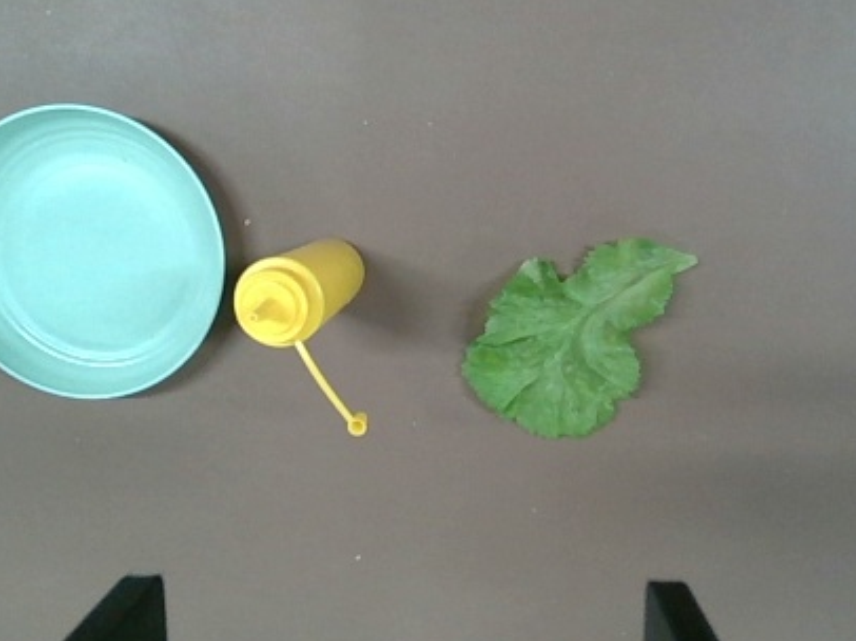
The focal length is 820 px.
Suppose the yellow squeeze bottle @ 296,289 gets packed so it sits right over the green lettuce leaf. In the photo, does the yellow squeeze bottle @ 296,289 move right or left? right
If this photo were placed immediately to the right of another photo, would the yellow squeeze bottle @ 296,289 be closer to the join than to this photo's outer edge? yes
